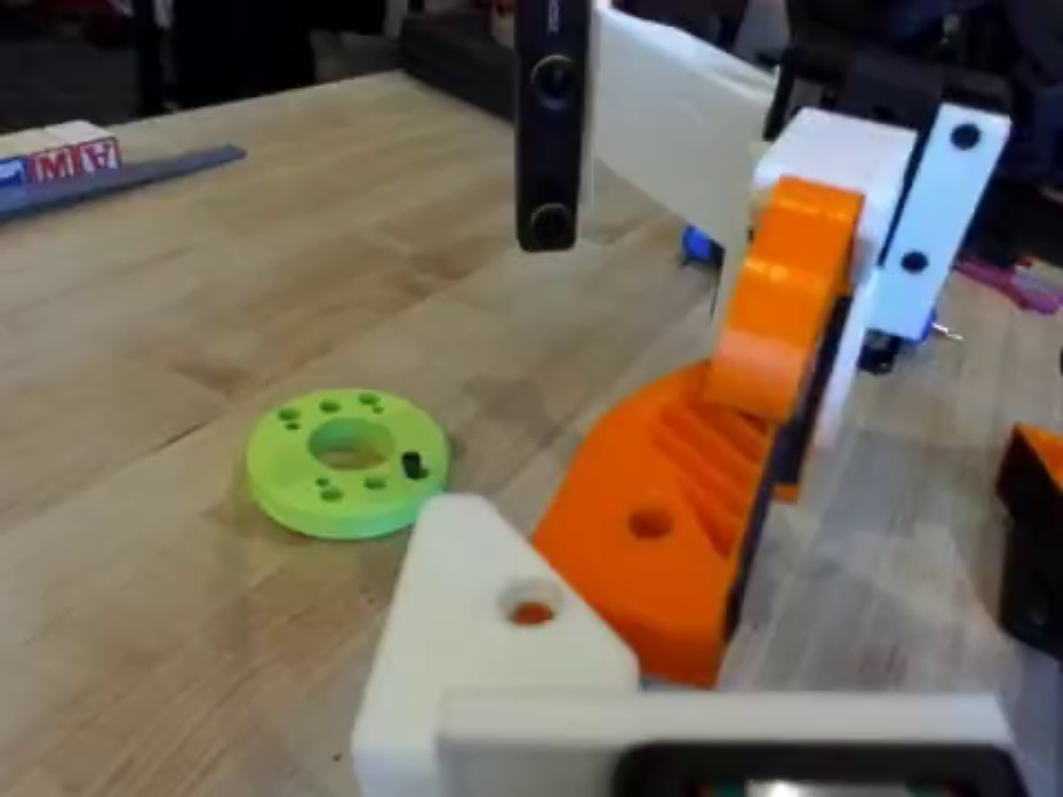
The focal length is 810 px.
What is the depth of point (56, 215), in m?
0.50
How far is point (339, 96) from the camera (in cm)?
77.3
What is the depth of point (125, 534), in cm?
32.6
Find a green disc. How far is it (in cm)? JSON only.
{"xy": [351, 454], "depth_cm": 38.6}
